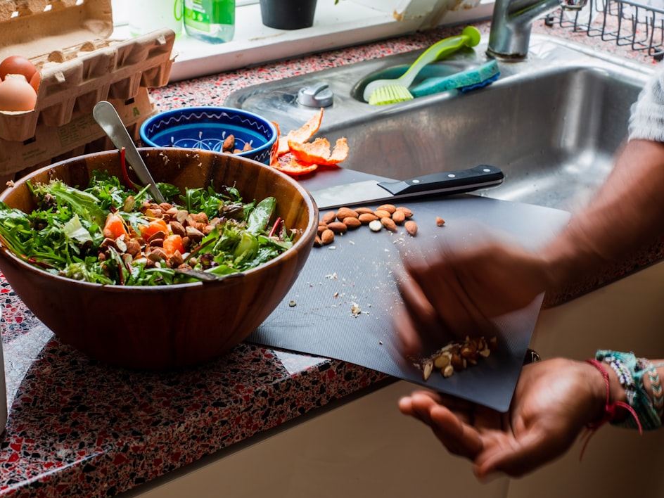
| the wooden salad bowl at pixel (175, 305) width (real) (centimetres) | 24.7 |
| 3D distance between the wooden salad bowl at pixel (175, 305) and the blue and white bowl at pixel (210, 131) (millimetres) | 438 |
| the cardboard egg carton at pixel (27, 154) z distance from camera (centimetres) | 121.4 |
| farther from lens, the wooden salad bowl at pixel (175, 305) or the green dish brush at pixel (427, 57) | green dish brush |
